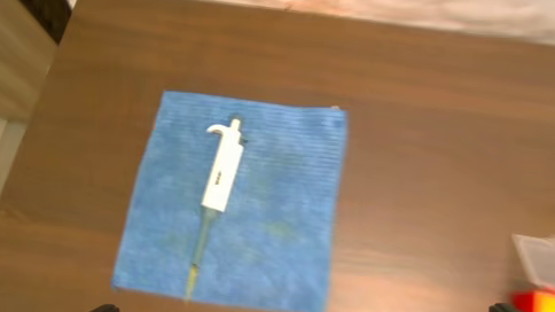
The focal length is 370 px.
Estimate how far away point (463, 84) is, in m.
0.591
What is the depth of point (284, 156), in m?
0.554
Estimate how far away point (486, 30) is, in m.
0.609
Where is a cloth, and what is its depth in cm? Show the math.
Position in the image: (265, 267)
Edges: (134, 190), (334, 213)
Apparent size = sqrt((334 - 134)^2 + (213 - 190)^2) = 201 px
Physical size: about 29.0 cm
Depth = focal length * physical size / apparent size = 370 * 29.0 / 201 = 53.4 cm
